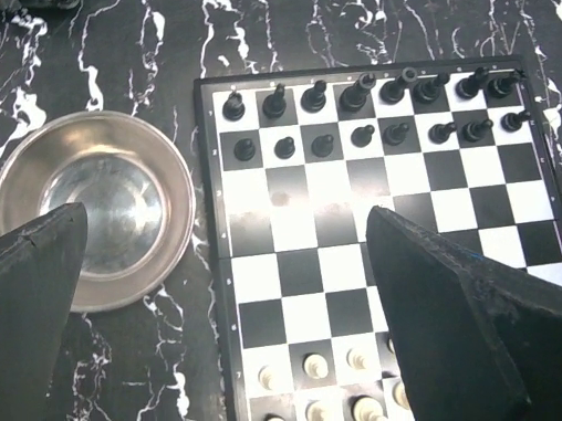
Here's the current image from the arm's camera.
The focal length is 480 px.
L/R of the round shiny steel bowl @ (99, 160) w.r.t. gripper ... Left.
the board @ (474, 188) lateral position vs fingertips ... Right by 7.5 inches.
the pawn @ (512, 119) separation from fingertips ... 13.1 inches.
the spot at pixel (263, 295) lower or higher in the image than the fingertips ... Lower.
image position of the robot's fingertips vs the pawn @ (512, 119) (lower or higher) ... Lower.
